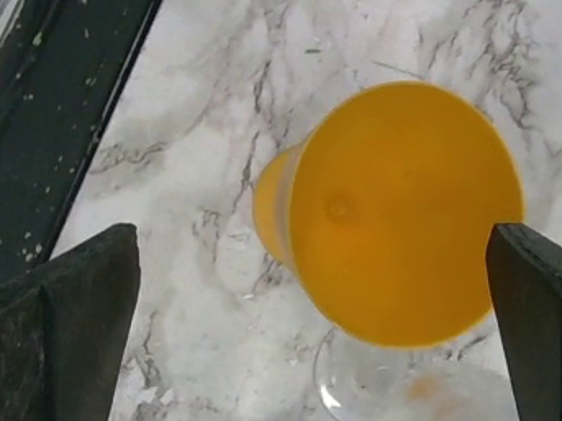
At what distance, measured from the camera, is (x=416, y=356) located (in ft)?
1.23

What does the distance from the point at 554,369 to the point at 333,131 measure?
11.6 cm

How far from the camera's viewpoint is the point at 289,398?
1.208 feet

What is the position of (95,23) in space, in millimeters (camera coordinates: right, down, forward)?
(-99, -101, 351)

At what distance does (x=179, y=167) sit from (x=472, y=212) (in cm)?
18.9

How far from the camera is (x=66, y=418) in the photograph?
0.11 metres

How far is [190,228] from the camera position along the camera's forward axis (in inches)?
14.16

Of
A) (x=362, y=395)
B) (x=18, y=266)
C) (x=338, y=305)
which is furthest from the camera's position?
(x=362, y=395)

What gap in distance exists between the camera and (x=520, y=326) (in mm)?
125

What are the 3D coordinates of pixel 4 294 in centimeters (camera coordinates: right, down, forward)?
(-4.3, 1.3, 10.7)

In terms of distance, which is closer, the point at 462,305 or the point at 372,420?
the point at 462,305

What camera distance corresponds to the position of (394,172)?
0.22 m

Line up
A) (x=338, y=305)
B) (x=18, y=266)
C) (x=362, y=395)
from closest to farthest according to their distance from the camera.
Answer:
(x=338, y=305)
(x=18, y=266)
(x=362, y=395)

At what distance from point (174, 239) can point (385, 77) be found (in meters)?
0.15

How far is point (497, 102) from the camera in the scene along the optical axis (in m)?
0.38

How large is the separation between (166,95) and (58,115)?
0.06 metres

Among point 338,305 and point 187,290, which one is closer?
point 338,305

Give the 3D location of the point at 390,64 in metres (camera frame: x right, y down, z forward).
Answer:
(0.065, -0.086, 0.371)

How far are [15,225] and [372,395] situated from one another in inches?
8.45

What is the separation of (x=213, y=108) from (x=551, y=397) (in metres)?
0.28

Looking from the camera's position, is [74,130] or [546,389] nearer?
[546,389]

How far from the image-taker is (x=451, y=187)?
0.21 meters

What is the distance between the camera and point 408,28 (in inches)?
14.63
